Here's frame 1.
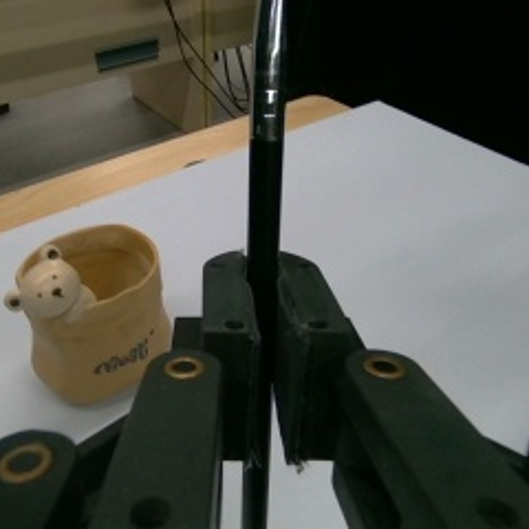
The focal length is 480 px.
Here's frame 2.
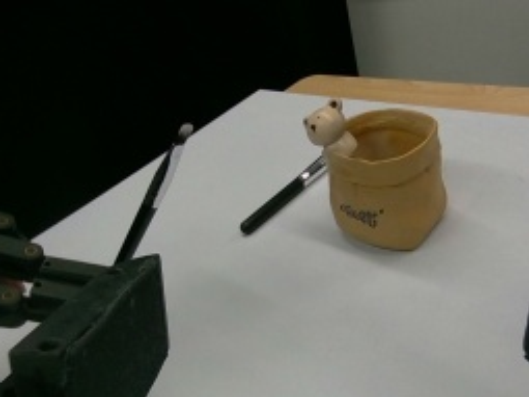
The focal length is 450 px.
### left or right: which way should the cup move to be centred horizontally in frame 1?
right

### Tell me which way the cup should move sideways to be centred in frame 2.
left

